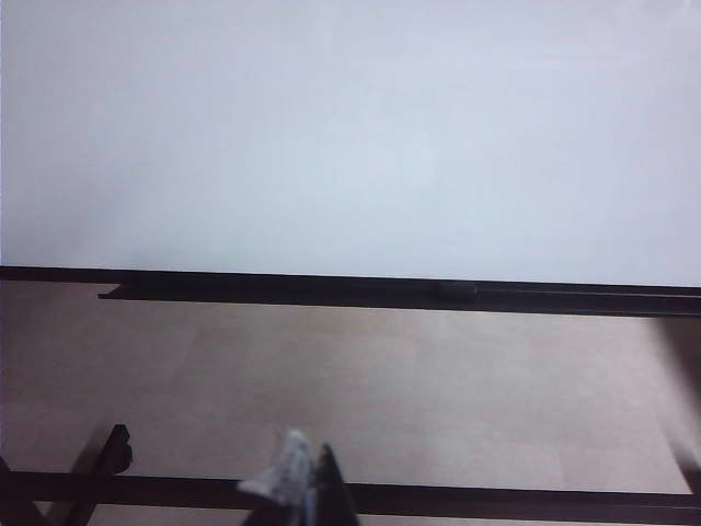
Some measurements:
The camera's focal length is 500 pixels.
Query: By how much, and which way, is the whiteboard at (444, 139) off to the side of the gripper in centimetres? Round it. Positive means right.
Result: 7
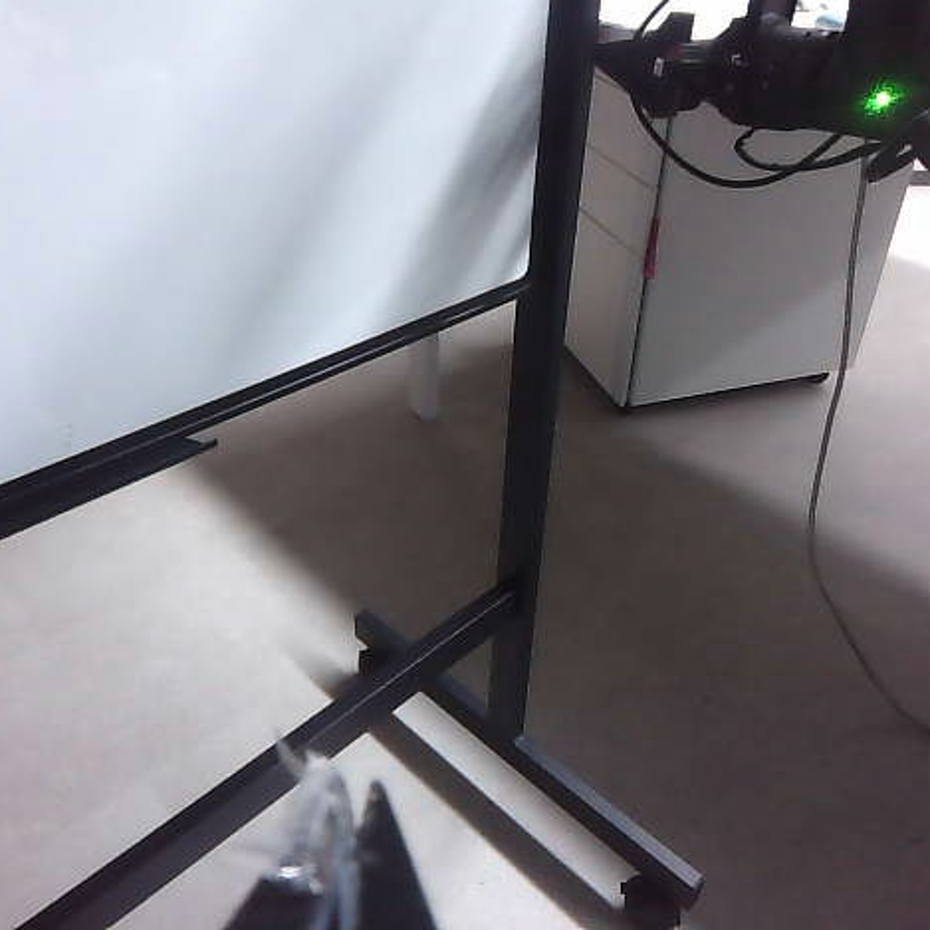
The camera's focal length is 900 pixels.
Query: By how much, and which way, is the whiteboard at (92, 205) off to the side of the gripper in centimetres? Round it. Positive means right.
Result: -16
